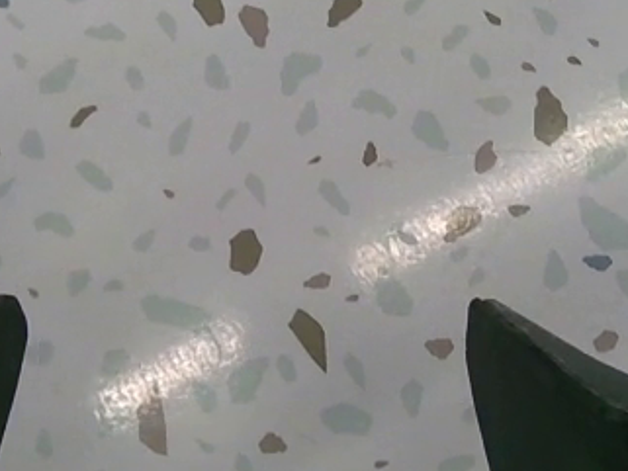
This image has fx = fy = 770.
Prompt: Of the spot at pixel <253, 208> and the spot at pixel <492, 341>, which sits deeper in the scene? Answer in JSON.
Response: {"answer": "spot at pixel <253, 208>"}

Prompt: Work out how far the spot at pixel <321, 14> is from the camera's viewpoint. Report lengths in centimetres. Answer in JSON.
Response: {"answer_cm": 33.4}

Prompt: camera distance: the spot at pixel <398, 180> less than the spot at pixel <529, 368>? Answer in JSON.
Response: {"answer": false}

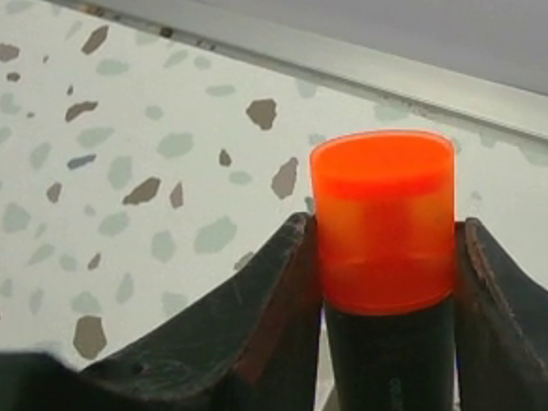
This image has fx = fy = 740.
Prompt: Of the spot at pixel <32, 102> and the spot at pixel <19, 340>, which sits deeper in the scene? Answer in JSON.
Response: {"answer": "spot at pixel <32, 102>"}

Prompt: Work out how far the spot at pixel <113, 250> is from the camera's viewpoint. Report lengths in centimetres. Answer in JSON.
Response: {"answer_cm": 36.3}

Prompt: camera distance: the spot at pixel <496, 254> less than the spot at pixel <128, 233>? Answer in JSON.
Response: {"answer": true}

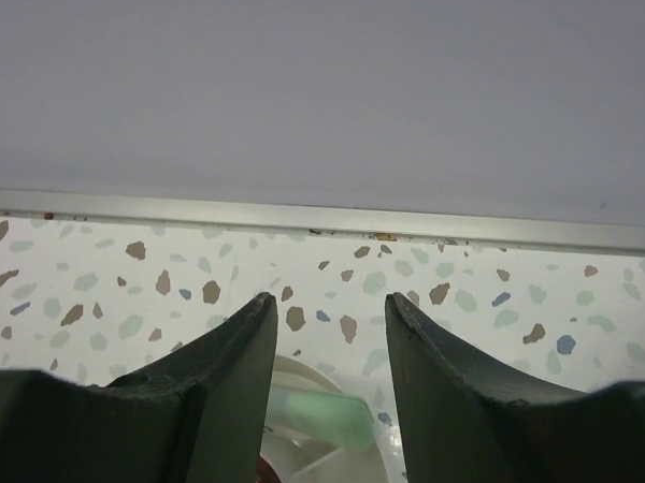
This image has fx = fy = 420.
Prompt: Of the spot at pixel <520, 122> and the spot at pixel <349, 157>, which sits deeper in the scene? Answer in JSON.
Response: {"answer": "spot at pixel <349, 157>"}

Prompt: Work out how far the spot at pixel <564, 231> is from the camera's viewpoint. Report lengths in centimetres. Answer in JSON.
Response: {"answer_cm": 33.9}

Prompt: camera distance: the spot at pixel <254, 474> less than the spot at pixel <419, 392>? Answer in JSON.
Response: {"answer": false}

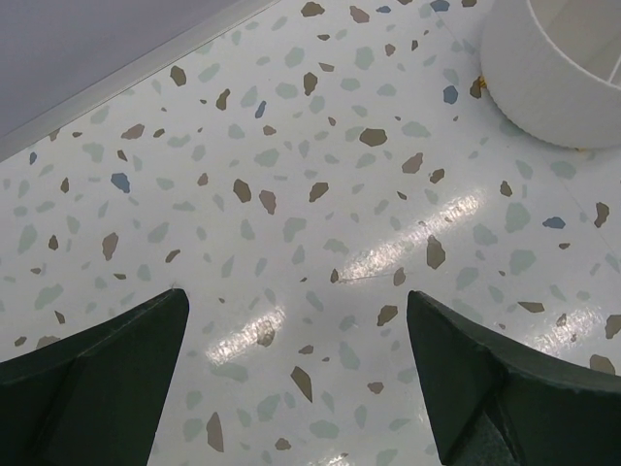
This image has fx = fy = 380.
Prompt: Of the spot at pixel <167, 261> and the spot at pixel <24, 400>, which sits deeper in the scene? Answer in JSON.
Response: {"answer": "spot at pixel <167, 261>"}

Prompt: Work out how far the spot at pixel <390, 233> is from the camera's viewpoint. Report lengths in centimetres. Answer in JSON.
Response: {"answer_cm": 28.8}

